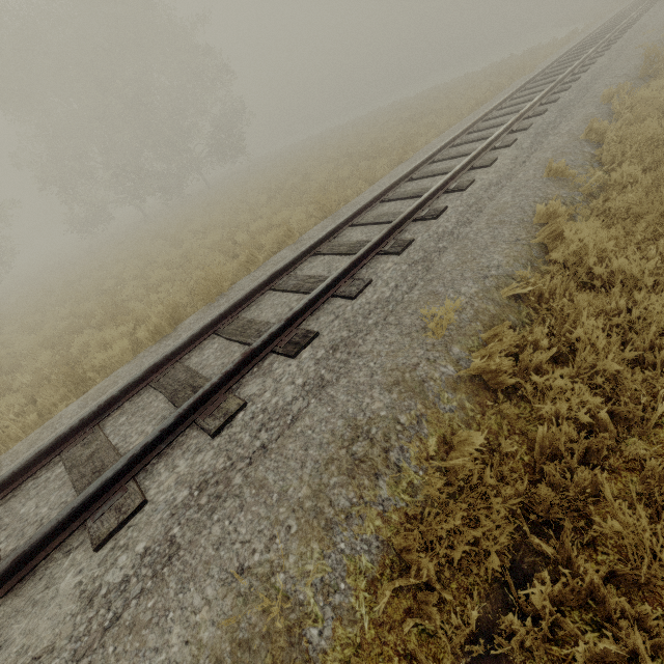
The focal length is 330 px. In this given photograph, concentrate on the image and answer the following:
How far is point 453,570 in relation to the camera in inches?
89.4

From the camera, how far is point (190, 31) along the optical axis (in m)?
29.4

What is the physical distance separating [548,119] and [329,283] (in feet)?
26.1

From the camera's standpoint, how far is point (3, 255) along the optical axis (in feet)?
83.3

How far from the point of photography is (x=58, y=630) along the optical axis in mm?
2396

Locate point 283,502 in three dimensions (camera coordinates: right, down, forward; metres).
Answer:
(-0.39, 1.38, 2.68)

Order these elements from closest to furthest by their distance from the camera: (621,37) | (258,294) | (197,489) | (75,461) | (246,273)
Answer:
(197,489)
(75,461)
(258,294)
(246,273)
(621,37)

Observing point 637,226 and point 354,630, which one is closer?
point 354,630

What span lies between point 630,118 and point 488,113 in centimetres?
516

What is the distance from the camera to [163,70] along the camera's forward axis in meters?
28.7

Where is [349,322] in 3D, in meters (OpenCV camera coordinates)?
(0.22, -0.13, 4.21)

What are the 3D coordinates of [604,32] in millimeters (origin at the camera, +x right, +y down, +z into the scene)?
(14381, -15806, 17531)

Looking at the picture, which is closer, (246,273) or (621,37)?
(246,273)

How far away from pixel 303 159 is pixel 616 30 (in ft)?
57.6

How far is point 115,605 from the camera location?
8.07 ft

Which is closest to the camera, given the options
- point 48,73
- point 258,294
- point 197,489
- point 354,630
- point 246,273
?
point 354,630

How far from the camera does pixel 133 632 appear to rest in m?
2.31

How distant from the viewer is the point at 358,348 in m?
3.94

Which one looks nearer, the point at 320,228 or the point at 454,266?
the point at 454,266

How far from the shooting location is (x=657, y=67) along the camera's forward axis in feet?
29.1
